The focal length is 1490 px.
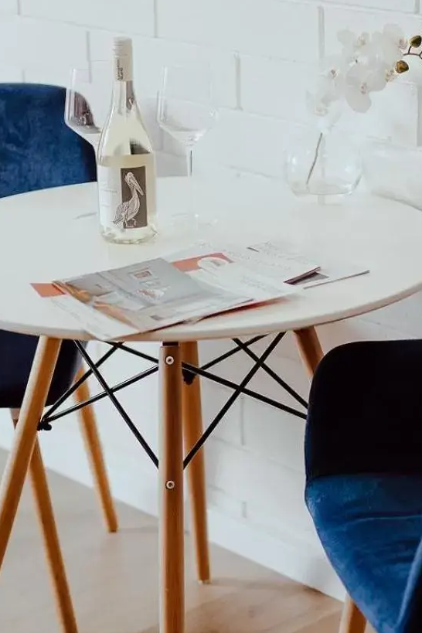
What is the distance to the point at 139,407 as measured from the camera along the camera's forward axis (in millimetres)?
2894

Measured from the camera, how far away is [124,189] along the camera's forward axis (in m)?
2.10

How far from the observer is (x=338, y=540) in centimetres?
177

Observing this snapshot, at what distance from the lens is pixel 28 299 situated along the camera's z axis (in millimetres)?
1918

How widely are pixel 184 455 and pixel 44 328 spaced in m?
0.94

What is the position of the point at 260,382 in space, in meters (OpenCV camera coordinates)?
(0.09, 0.12, 2.65)

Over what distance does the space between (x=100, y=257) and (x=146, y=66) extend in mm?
694

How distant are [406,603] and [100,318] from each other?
53 centimetres

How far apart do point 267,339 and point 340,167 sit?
398 millimetres

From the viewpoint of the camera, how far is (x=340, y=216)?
7.42 ft

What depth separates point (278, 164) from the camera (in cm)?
250

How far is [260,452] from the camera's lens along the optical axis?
268 centimetres

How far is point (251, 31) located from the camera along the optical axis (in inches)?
97.3

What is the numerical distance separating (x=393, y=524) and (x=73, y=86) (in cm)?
87

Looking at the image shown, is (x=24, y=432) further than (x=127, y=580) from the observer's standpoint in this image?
No

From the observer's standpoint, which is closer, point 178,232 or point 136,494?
point 178,232

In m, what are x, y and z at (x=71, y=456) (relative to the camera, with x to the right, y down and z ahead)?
(-0.29, 0.29, 3.05)

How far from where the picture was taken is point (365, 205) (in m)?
2.31

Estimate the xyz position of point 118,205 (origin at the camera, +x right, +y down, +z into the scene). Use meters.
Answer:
(-0.13, -0.16, 2.12)

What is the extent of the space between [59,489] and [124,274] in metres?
1.12
